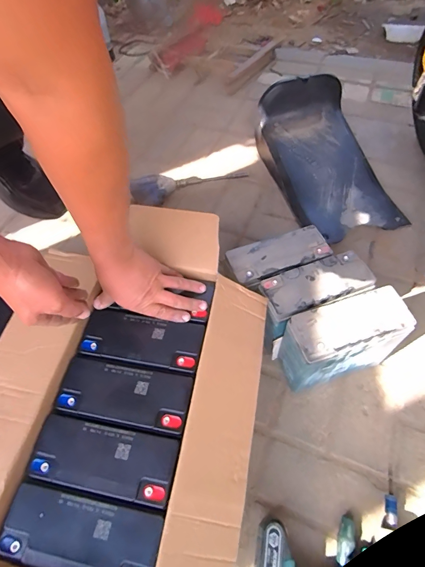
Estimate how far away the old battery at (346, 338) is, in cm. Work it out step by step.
Opposite edges: (278, 358), (412, 314)
True size across the view ~ 24.0 cm
Apparent size = sqrt((412 - 278)**2 + (358 - 314)**2) = 141 px
Focal length ~ 350 px
Distance = focal length * true size / apparent size = 350 * 24.0 / 141 = 59.6 cm
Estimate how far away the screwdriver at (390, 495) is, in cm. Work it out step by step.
Opposite edges: (391, 466), (391, 528)
True size across the view ~ 9.3 cm
Apparent size = 528 - 466 = 62 px
Distance = focal length * true size / apparent size = 350 * 9.3 / 62 = 52.5 cm
